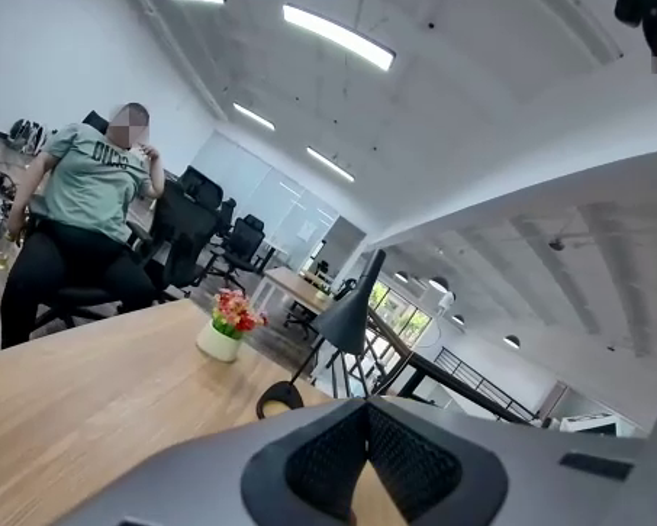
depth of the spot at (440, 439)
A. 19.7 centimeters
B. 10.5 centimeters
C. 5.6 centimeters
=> C
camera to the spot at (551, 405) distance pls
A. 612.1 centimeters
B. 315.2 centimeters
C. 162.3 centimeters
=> B
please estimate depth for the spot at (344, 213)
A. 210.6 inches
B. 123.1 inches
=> A
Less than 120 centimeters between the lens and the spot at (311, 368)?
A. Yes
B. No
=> B
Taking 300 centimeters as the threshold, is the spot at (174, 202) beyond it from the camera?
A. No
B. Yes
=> A
